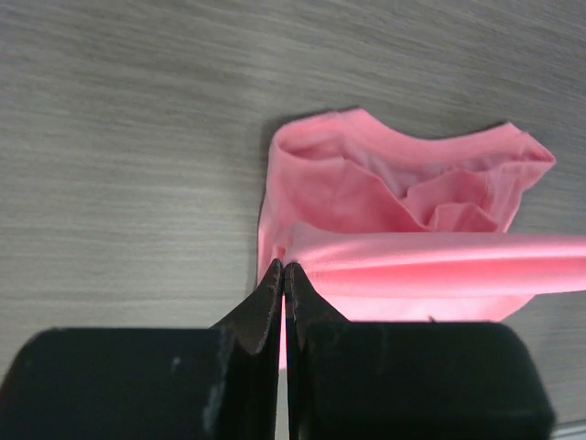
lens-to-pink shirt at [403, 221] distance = 28 centimeters
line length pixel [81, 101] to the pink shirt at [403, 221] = 23 centimeters
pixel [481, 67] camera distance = 26 centimeters
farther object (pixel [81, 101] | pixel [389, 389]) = pixel [81, 101]
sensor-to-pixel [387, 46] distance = 23 centimeters
